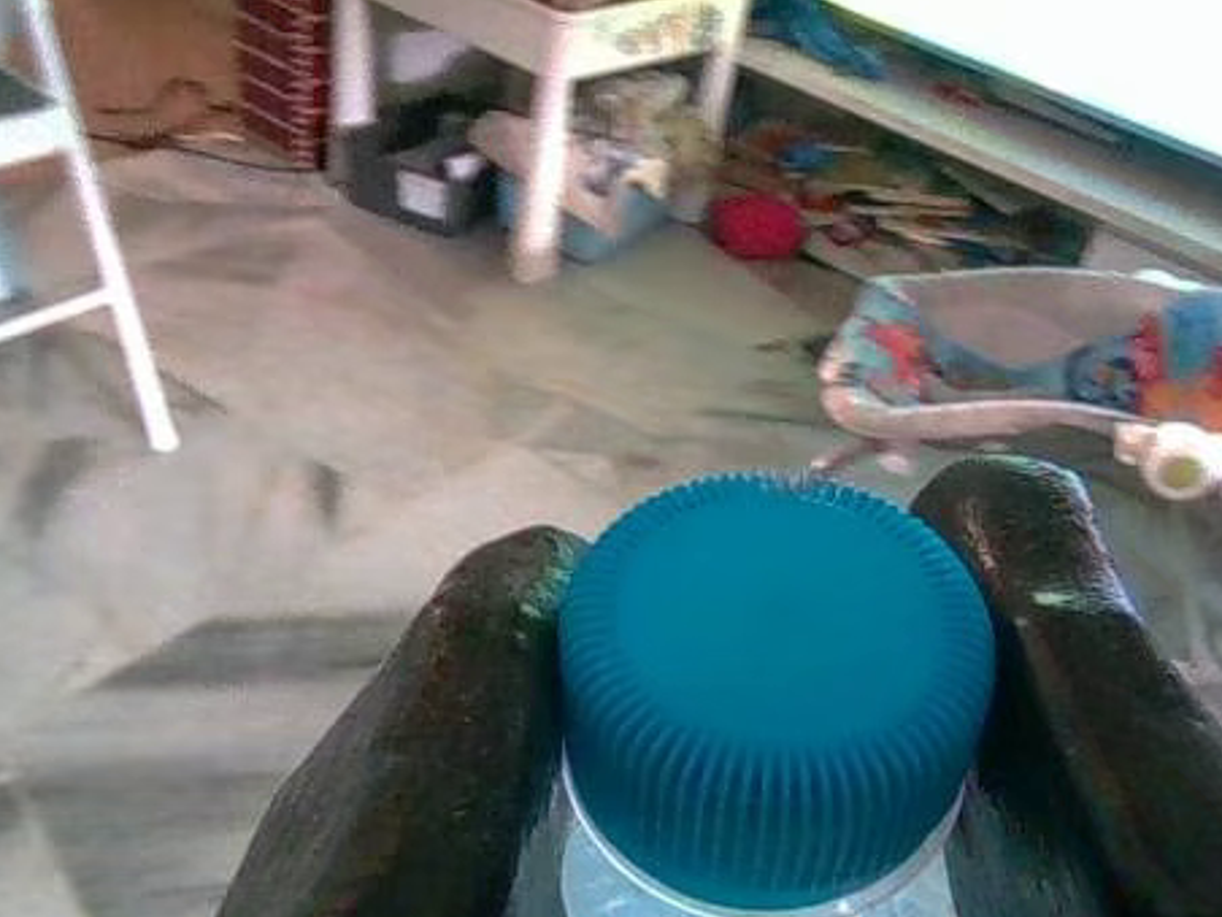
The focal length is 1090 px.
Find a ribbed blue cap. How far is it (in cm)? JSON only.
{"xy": [782, 650], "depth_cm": 7.4}
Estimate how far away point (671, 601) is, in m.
0.077
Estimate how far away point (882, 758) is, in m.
0.069
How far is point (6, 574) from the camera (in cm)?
102.9
